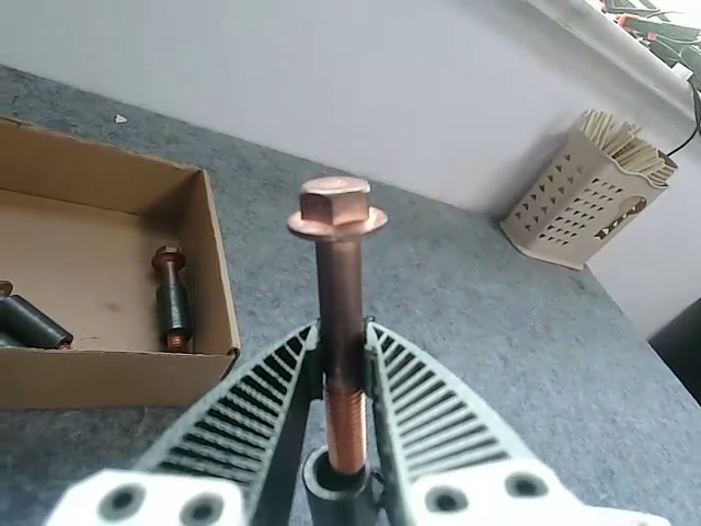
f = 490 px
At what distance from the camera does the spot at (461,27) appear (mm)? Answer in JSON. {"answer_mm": 485}
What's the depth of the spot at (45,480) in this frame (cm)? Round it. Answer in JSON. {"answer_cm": 21}
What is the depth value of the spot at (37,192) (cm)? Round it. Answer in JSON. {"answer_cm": 30}
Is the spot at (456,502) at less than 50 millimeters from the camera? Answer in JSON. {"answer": false}
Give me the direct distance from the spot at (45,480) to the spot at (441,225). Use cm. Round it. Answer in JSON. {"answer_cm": 47}
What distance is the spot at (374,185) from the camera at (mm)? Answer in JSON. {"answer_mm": 575}
